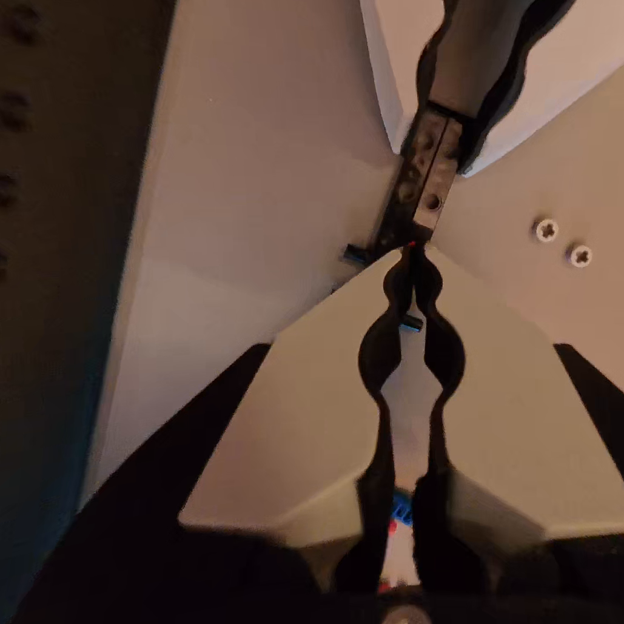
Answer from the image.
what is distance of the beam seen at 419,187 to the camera 14.9 centimeters, roughly.
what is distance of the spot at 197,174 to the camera 16.3 centimeters, roughly.
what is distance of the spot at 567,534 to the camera 5.8 centimeters, roughly.
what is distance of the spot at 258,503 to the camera 7.0 centimeters, roughly.
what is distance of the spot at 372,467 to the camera 7.2 centimeters, roughly.
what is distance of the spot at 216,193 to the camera 16.4 centimeters, roughly.
